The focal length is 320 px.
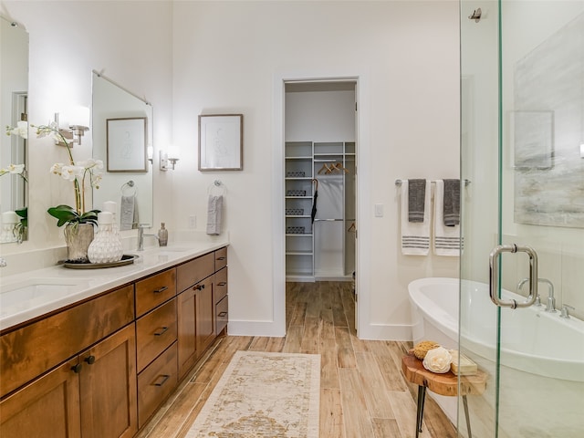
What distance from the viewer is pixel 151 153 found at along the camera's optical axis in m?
2.66

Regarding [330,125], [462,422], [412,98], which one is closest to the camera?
[462,422]

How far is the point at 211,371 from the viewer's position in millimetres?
2273

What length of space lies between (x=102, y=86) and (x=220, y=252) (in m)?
1.48

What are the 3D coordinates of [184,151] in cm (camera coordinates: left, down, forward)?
(102, -65, 304)

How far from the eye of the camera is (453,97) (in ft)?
9.18

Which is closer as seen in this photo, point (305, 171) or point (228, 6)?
point (228, 6)

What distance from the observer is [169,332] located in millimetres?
1827

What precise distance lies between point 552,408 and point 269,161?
245cm

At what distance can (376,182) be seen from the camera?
287 centimetres

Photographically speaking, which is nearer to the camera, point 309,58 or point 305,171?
point 309,58

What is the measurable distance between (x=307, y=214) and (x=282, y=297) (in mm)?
2289

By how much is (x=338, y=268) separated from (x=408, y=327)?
92.5 inches

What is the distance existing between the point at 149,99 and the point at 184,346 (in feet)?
6.46

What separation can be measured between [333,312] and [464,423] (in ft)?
7.79

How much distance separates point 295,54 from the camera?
2.93 meters

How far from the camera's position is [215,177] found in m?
2.99

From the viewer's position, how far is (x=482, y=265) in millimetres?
1164

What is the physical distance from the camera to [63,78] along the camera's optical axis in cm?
179

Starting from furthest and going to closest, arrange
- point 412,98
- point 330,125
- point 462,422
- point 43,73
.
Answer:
point 330,125 → point 412,98 → point 43,73 → point 462,422

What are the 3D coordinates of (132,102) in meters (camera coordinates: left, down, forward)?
(1.21, -0.88, 2.42)

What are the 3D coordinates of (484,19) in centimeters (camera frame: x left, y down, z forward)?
(-67, -69, 110)

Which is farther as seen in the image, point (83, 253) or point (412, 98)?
point (412, 98)
